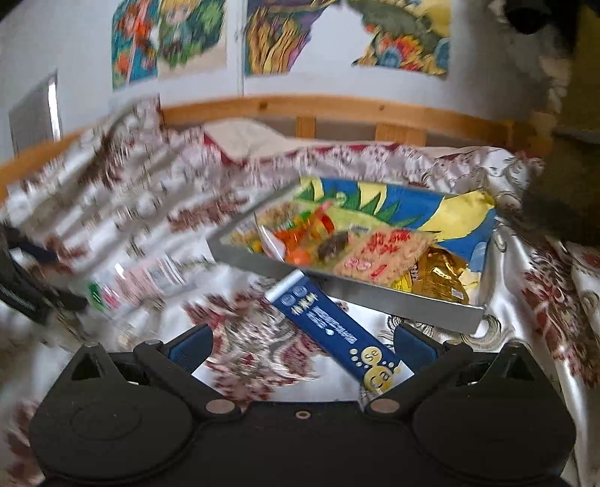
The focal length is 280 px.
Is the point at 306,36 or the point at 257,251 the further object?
the point at 306,36

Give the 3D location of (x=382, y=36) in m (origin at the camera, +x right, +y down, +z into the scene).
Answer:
(0.190, -0.539, 0.500)

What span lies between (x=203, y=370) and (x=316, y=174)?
440 millimetres

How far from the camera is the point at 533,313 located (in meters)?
0.212

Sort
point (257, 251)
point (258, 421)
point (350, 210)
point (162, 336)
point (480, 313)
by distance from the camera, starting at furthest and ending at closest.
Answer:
point (350, 210) → point (257, 251) → point (162, 336) → point (480, 313) → point (258, 421)

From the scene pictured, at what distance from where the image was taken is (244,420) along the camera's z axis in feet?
0.170

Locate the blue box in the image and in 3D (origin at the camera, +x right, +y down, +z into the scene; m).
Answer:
[333,330], at (0.026, 0.063, 0.242)

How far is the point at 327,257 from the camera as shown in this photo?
0.319 metres

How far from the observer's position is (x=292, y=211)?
1.431ft

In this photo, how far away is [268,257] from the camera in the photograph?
32.1 centimetres

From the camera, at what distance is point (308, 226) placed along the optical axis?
35.8cm

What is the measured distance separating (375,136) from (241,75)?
0.403 meters

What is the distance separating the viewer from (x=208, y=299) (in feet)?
0.968

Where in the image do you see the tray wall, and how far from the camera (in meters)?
(375, 295), 0.262 meters

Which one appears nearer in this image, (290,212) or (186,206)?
(290,212)

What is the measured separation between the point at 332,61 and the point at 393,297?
2.015 ft

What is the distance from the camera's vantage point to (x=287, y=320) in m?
0.262

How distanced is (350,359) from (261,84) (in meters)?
0.708

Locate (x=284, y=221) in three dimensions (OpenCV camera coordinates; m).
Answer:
(-0.028, -0.054, 0.411)
